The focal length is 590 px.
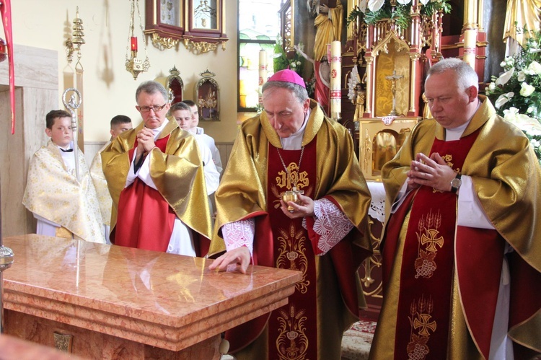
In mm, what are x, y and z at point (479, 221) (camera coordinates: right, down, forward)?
(998, 197, 2812)

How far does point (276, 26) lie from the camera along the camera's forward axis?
9.66 m

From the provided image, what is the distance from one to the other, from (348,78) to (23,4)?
12.9 feet

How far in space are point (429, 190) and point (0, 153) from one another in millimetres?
4869

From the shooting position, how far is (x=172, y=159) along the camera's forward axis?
4152mm

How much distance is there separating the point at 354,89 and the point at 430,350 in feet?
16.0

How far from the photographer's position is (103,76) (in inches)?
295

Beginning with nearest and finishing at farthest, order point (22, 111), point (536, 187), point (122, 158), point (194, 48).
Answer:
point (536, 187) → point (122, 158) → point (22, 111) → point (194, 48)

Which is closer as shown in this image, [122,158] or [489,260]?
[489,260]

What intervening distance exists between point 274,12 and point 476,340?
7.79 meters

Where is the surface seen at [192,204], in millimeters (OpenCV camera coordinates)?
(-564, 178, 4277)

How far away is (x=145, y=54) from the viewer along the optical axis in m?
8.23

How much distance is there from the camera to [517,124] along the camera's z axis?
464 centimetres

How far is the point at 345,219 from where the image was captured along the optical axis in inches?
120

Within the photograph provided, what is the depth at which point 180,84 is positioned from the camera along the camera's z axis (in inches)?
340

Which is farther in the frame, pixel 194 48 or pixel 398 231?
pixel 194 48

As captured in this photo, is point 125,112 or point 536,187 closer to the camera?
point 536,187

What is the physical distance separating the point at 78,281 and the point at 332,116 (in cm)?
486

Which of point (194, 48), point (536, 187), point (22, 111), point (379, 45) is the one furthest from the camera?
point (194, 48)

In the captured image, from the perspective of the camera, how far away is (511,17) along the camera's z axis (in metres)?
6.40

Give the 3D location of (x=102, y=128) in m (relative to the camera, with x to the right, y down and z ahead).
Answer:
(-2.12, -0.66, 7.43)

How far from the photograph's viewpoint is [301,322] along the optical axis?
3205 mm

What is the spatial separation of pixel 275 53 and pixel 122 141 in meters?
4.46
